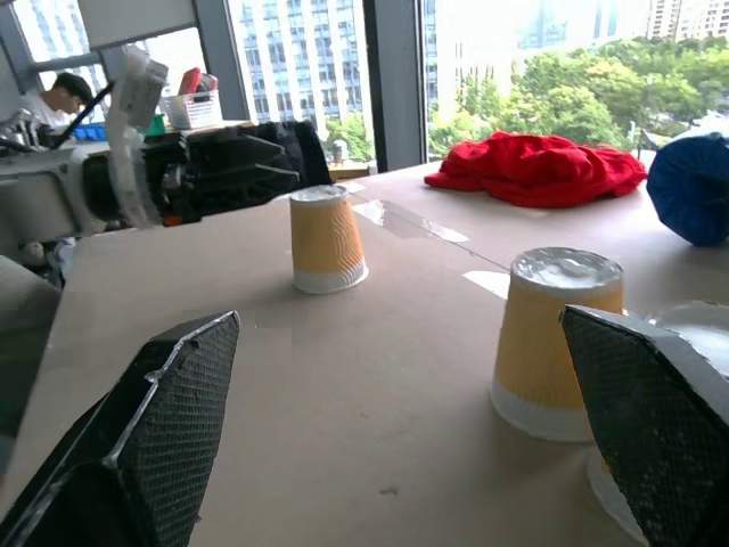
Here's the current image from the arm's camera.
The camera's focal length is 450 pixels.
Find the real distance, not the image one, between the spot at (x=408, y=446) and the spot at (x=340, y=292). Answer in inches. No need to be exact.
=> About 8 in.
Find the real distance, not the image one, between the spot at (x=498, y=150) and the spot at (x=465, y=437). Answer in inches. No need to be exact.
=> About 18 in.
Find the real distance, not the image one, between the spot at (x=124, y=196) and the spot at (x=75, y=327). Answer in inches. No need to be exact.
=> About 8 in.
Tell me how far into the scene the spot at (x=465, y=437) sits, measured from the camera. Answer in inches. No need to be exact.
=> About 10 in.
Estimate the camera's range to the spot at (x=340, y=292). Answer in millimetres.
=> About 412 mm.
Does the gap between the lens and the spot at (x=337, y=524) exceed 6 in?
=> Yes.
